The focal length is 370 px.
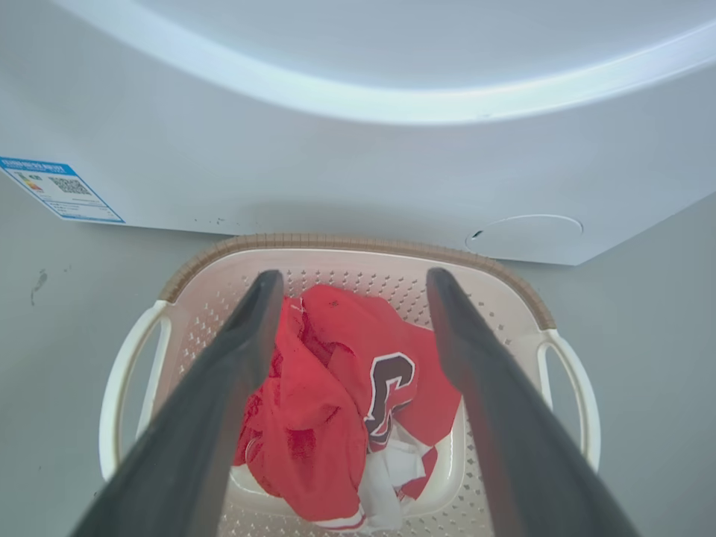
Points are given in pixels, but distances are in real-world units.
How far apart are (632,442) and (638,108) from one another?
385 mm

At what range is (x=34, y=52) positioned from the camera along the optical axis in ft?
0.645

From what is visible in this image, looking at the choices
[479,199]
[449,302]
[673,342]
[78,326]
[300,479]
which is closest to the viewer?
[449,302]

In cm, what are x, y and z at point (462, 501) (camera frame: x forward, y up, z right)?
(34.0, -21.6, 9.6)

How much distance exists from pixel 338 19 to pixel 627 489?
0.523m

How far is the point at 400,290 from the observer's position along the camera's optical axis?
345mm

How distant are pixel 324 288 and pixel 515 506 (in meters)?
0.280

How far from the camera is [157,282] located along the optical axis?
0.403 meters

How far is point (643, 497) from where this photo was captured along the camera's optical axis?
388mm

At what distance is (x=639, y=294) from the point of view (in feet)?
1.591

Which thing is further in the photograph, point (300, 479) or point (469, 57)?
point (300, 479)

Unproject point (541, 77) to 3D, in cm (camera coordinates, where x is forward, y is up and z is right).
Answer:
(21.5, 11.6, 11.1)

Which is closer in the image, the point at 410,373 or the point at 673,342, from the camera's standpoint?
the point at 410,373

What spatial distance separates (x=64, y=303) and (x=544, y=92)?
18.92 inches

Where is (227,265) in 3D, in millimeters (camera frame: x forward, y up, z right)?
(290, 3, -103)

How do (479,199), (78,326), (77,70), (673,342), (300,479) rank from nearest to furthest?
(77,70) < (300,479) < (479,199) < (78,326) < (673,342)

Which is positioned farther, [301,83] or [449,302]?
[301,83]

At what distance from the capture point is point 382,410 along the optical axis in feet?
0.853

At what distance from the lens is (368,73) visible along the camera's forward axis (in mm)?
223

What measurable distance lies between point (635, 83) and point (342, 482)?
0.308m

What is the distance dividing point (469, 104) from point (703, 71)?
4.90 inches

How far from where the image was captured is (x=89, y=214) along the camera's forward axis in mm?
379

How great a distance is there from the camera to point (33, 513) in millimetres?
324
